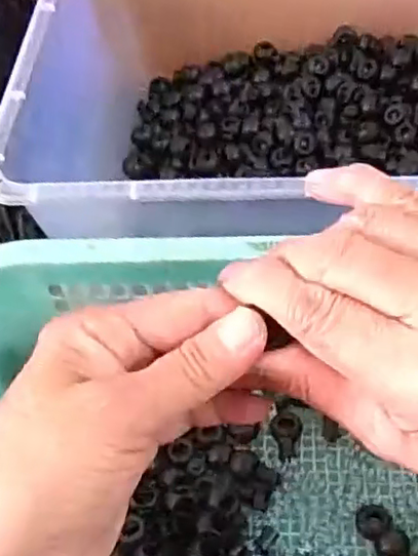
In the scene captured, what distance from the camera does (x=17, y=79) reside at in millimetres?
354

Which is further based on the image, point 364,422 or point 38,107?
point 38,107

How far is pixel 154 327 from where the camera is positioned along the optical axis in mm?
217

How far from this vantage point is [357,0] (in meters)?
0.515

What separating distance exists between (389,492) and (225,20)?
1.276 ft

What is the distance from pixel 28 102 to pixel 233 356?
209 millimetres

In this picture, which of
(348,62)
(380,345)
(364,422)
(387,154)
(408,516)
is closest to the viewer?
(380,345)

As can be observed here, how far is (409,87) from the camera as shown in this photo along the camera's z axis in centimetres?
49.5

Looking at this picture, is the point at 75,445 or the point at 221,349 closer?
the point at 75,445

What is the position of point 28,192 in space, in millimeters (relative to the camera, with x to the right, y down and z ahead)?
(-80, -37, 304)

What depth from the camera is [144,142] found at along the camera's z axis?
1.649 ft

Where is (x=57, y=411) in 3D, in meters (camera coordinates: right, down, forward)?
(-0.044, 0.040, 0.191)

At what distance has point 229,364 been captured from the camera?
20.6 cm

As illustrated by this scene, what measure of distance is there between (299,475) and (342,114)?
27.5 centimetres

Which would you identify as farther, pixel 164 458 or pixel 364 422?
pixel 164 458

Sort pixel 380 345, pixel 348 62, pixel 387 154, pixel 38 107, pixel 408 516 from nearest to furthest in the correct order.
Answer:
pixel 380 345
pixel 408 516
pixel 38 107
pixel 387 154
pixel 348 62

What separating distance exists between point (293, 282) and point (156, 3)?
40.0cm

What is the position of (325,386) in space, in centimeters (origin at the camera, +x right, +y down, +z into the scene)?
(3.8, 3.5, 20.7)

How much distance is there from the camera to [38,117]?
0.359 meters

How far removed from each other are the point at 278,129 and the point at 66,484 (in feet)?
1.162

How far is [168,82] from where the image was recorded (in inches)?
22.26

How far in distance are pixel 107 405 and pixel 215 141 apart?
340 mm

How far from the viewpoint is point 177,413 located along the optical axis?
203mm
